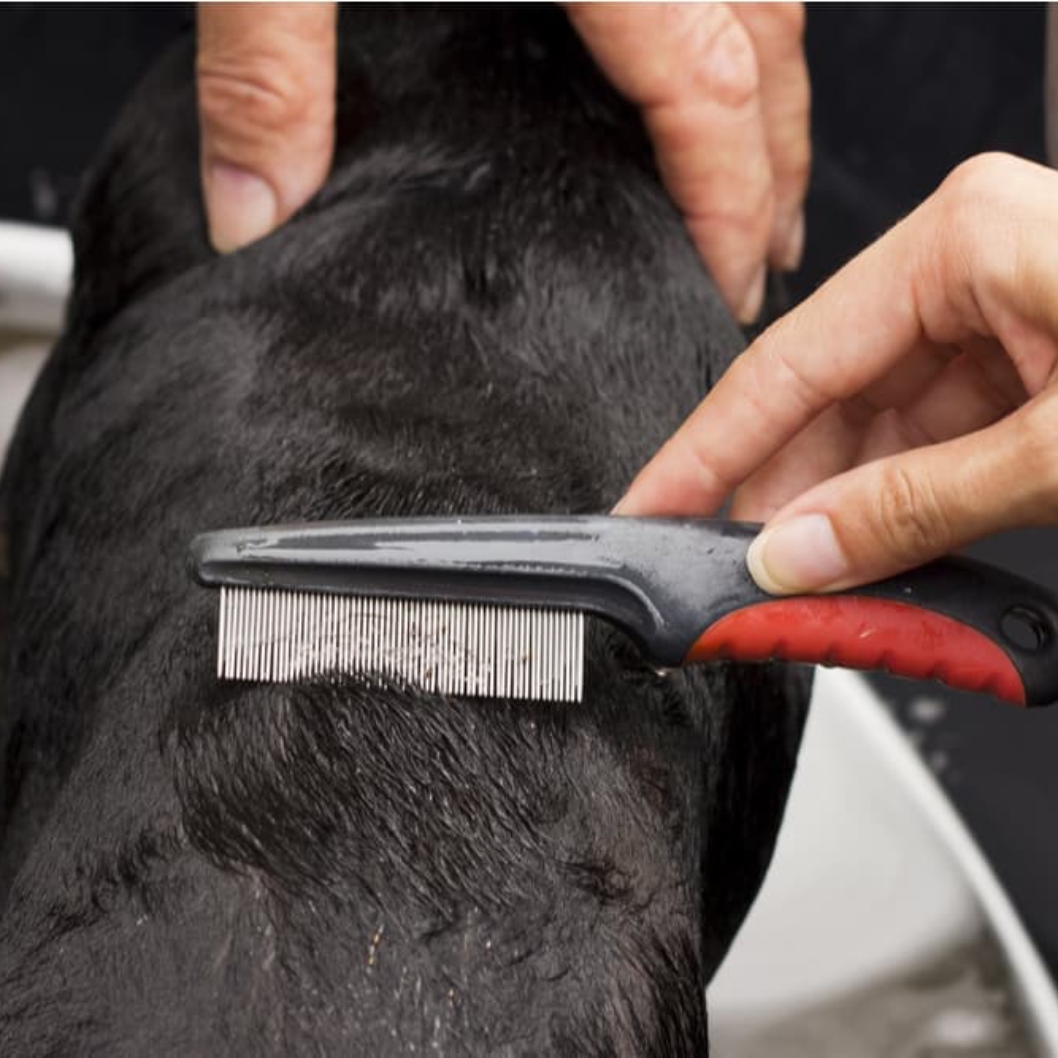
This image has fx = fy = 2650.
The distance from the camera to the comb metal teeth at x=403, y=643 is 20.2 inches.
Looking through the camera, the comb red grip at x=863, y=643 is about 20.9 inches away.
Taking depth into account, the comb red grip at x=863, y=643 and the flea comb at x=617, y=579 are 2.1 inches apart.
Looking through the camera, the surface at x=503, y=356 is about 22.7 inches away.
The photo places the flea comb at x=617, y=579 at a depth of 20.2 inches.
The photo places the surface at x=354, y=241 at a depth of 23.6 inches.
